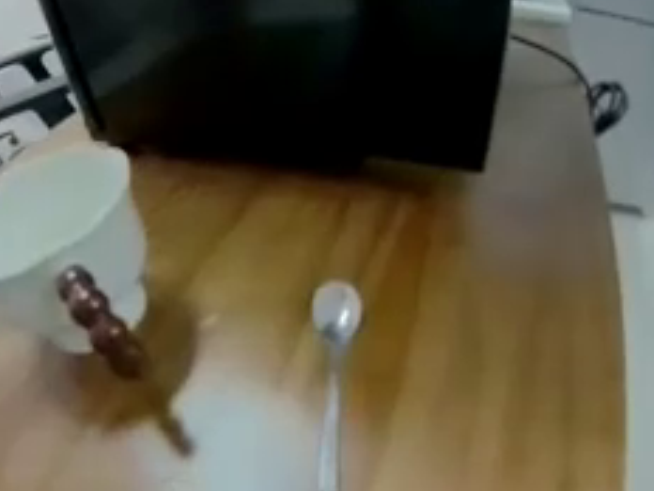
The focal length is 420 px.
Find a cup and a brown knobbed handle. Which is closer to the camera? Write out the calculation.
Cup: pixel (52, 232), depth: about 23.1 cm
Brown knobbed handle: pixel (88, 303), depth: about 15.5 cm
Comparison: 15.5 < 23.1
Answer: brown knobbed handle
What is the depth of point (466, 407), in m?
0.183
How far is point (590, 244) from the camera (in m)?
0.239
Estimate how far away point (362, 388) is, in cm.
19.7
